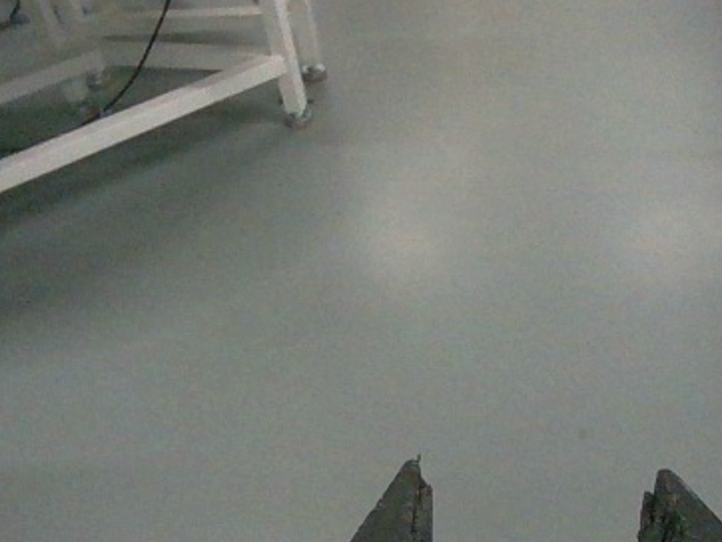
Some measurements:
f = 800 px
1. Who is nearer to the camera, the surface at (667,489) or the surface at (100,112)?
The surface at (667,489) is closer.
2. Determine whether the surface at (90,10) is located at a distance greater than 4 m from the camera. Return a boolean.
False
3. how far away is the surface at (172,98) from the camera in this shot
I need it in metres. Round it.
Depth: 1.7 m.
4. how far away is the surface at (304,90) from the camera in this shot
I need it in metres. Round it.
The depth is 1.9 m.
5. Estimate depth: the surface at (202,84). I need it in metres. Round it.
The surface at (202,84) sits about 1.7 m away.
6. Looking at this photo, what's the depth of the surface at (304,110) (metres)? Round it.
It's 1.9 m away.
